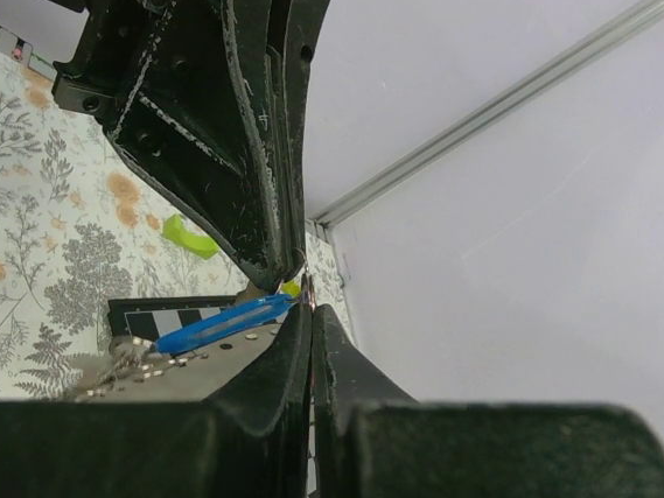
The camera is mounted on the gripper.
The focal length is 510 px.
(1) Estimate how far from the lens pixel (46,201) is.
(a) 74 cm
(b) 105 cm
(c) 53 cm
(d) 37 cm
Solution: (c)
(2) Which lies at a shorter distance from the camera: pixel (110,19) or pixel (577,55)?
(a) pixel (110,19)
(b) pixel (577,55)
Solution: (a)
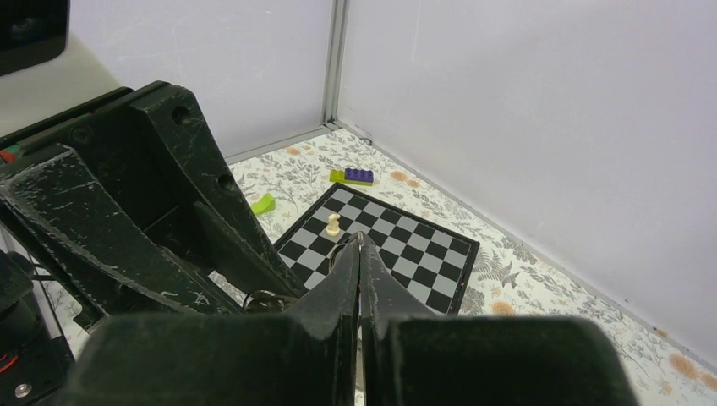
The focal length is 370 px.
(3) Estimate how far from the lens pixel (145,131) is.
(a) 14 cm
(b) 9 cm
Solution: (a)
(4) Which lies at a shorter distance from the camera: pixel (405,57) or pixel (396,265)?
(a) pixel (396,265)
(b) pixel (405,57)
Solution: (a)
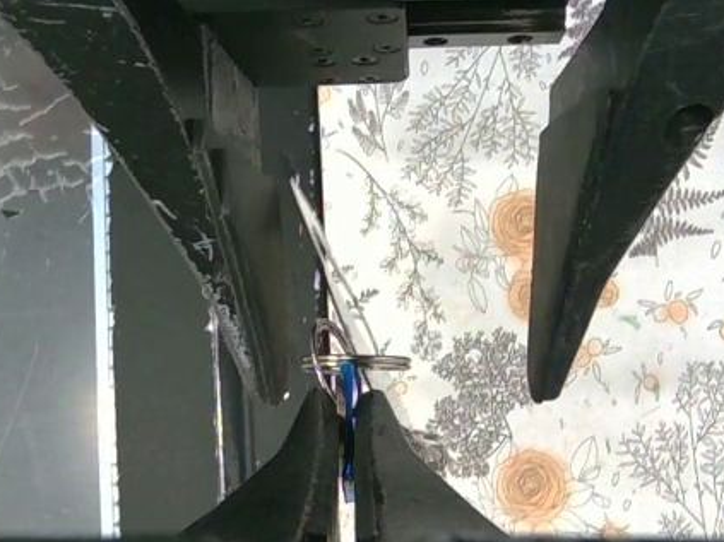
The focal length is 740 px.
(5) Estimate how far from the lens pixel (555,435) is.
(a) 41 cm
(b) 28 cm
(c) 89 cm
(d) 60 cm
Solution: (a)
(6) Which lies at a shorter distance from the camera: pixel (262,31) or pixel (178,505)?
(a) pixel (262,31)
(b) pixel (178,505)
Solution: (a)
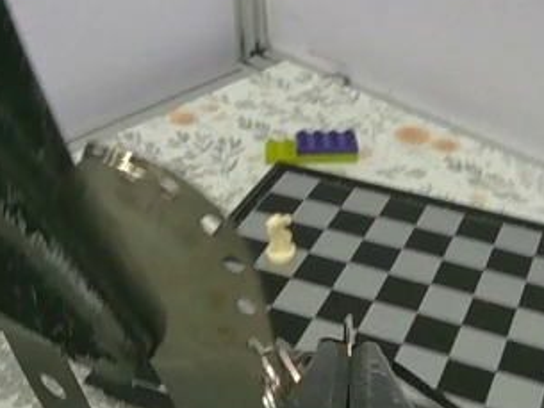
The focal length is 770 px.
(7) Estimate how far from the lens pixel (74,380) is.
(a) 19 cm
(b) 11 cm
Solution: (a)
